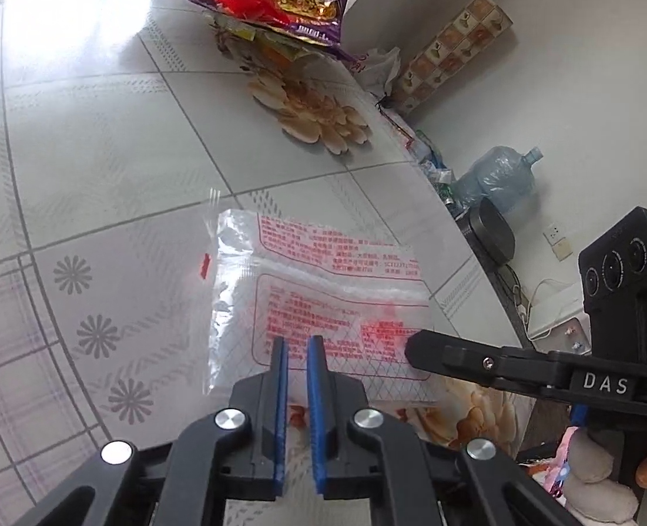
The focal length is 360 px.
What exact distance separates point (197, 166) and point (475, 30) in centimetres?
150.1

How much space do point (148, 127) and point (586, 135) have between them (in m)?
1.725

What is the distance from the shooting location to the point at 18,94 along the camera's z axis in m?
0.119

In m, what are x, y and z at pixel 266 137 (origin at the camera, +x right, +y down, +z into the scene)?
(-0.035, -0.078, 0.213)

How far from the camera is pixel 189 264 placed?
14.4cm

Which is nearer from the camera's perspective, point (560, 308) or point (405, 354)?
point (405, 354)

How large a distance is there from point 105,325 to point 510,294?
5.595 ft

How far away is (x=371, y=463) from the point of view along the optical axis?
5.9cm

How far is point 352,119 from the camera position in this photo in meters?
0.287

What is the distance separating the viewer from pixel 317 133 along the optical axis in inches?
9.45

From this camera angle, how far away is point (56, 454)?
78 millimetres

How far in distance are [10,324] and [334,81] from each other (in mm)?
323

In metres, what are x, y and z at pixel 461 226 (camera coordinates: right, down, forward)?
(0.504, -0.131, 1.238)

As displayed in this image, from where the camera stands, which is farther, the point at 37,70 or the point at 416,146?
the point at 416,146

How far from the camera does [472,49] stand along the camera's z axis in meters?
1.256

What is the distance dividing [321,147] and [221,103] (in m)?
0.077

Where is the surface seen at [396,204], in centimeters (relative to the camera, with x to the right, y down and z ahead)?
(5.7, -4.5, 27.0)

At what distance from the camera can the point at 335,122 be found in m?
0.267

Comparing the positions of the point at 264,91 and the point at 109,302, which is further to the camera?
the point at 264,91

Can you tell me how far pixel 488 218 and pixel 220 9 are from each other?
1226 millimetres

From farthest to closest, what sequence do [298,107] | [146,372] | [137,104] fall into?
[298,107]
[137,104]
[146,372]

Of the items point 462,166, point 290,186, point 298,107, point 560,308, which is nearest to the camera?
point 290,186

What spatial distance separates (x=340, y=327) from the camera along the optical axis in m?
0.135
